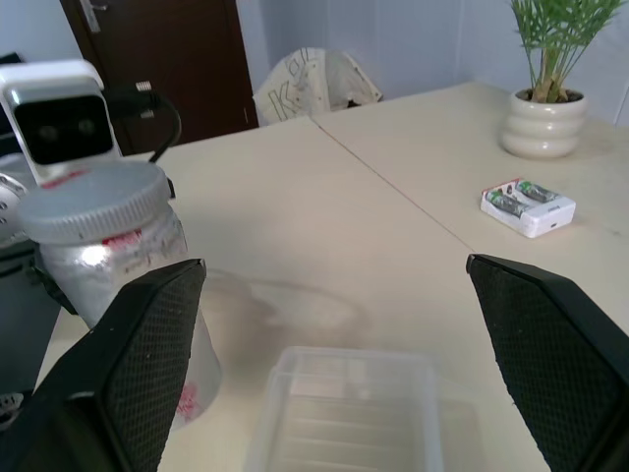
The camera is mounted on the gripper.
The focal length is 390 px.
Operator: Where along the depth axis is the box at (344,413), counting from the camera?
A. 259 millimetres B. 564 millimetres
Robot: A
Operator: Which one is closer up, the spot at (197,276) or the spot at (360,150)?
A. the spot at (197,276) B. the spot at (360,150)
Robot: A
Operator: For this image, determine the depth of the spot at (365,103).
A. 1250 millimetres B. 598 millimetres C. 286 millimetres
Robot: A
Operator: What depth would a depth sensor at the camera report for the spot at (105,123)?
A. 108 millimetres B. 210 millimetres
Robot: B
